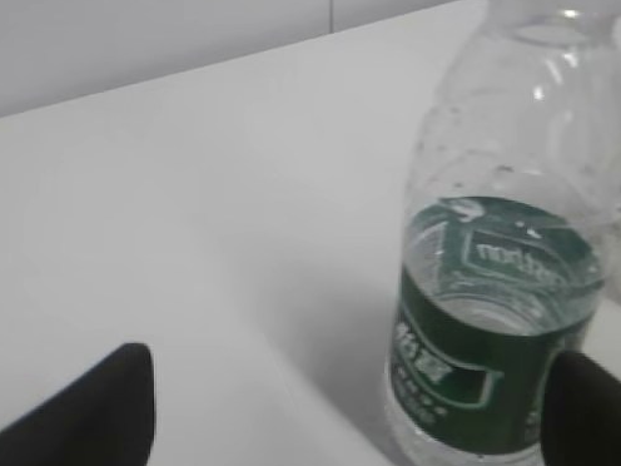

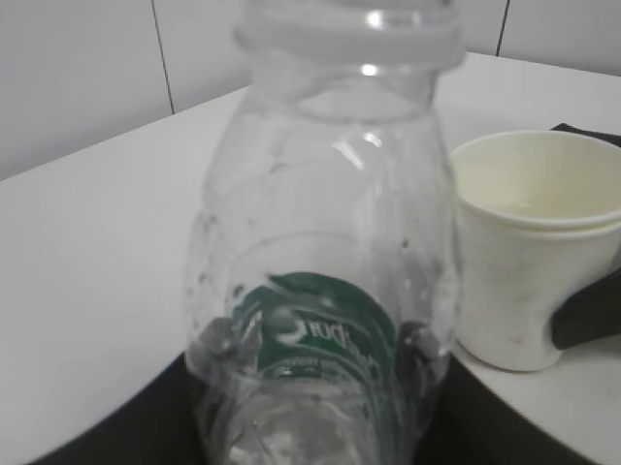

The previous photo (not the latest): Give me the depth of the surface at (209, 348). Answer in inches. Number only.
9.6
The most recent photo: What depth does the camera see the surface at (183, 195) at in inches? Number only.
13.3
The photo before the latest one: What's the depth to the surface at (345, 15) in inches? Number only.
22.0
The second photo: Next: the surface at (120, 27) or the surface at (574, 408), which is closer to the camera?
surface at (574, 408)
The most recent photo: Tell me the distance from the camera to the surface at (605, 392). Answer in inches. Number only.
7.7
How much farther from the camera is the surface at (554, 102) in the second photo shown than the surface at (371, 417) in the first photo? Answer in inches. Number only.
10.5
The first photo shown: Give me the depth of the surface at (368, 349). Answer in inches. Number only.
9.6
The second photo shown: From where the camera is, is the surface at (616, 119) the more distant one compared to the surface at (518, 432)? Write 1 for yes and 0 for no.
1
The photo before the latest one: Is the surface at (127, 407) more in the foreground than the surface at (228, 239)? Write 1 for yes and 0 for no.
1
